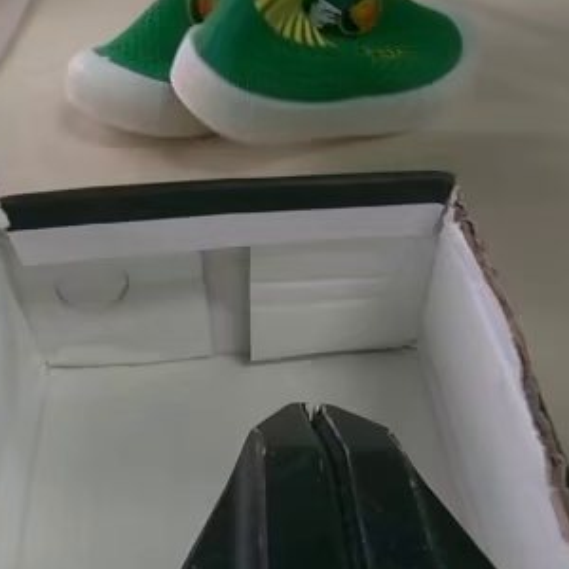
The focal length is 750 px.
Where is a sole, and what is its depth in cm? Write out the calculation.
Position in the image: (112, 95)
Endpoints: (125, 130), (148, 77)
Apparent span = √((148 − 125)² + (130 − 77)²) = 58 px
Actual span ≈ 1.8 cm
Distance = focal length × actual span ÷ apparent span = 750 × 1.8 ÷ 58 = 23.3 cm
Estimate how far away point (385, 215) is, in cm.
16.5
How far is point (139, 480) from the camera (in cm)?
17.8
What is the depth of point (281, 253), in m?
0.172
